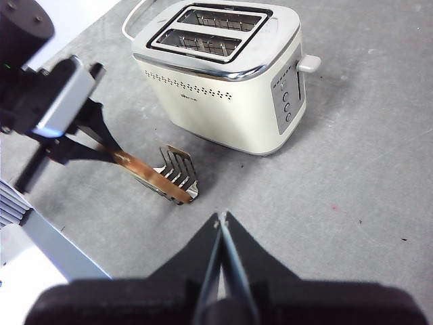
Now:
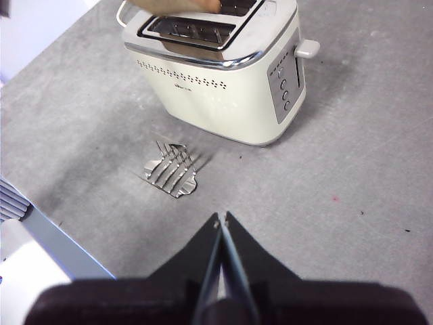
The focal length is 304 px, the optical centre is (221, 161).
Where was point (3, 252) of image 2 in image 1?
[3, 257]
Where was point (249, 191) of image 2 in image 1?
[250, 199]
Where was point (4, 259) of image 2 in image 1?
[4, 264]
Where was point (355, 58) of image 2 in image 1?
[353, 74]
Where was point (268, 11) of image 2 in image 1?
[272, 28]
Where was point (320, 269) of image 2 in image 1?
[319, 276]
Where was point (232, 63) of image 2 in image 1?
[237, 75]
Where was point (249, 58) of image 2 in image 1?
[254, 71]
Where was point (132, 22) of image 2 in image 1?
[142, 34]
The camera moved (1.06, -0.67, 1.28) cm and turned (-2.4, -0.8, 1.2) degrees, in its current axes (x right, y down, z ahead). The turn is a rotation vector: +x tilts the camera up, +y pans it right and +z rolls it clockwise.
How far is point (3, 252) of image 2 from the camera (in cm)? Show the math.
Same point in image 1: (3, 257)
Lens distortion: small
With the camera's turn undone = (3, 257) rotated by (2.4, 0.8, -1.2) degrees = (14, 247)
Shift in x = 14 − 3 = 11 px
Pixels from centre = 14 − 221 = -207 px
Depth = (focal length × move right − pixels from centre × move ahead) / shift = (304 × 1.06 − (-207) × 1.28) / 11 = (322.24 − (-264.96)) / 11 = 587.2 / 11 = 53.4 cm
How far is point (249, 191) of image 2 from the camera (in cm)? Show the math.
Same point in image 1: (250, 199)
Lens distortion: small
With the camera's turn undone = (250, 199) rotated by (2.4, 0.8, -1.2) degrees = (255, 186)
Shift in x = 255 − 249 = 6 px, too small to triangulate
Depth by eye ≈ 45.4 cm
